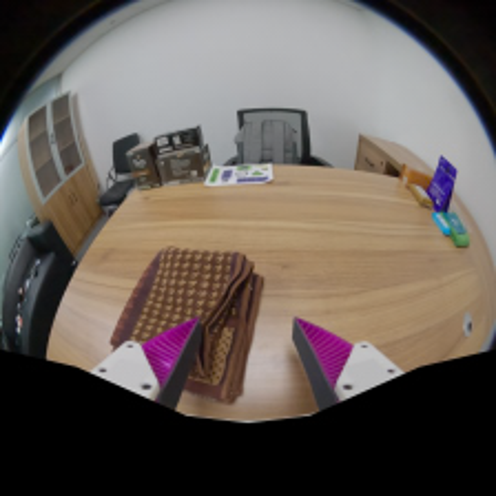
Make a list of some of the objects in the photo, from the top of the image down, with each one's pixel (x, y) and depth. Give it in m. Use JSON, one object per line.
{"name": "black office chair", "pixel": [264, 118], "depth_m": 0.930}
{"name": "dark cardboard box", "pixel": [189, 138], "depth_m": 0.452}
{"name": "gray backpack", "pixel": [271, 140], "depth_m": 0.866}
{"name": "wooden cabinet", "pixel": [373, 153], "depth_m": 0.919}
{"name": "dark cardboard box", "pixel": [140, 158], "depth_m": 0.472}
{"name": "dark cardboard box", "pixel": [193, 164], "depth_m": 0.499}
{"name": "white printed paper", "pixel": [249, 173], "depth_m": 0.550}
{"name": "black office chair", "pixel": [118, 193], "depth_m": 1.383}
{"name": "brown patterned cloth", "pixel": [222, 291], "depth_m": 0.237}

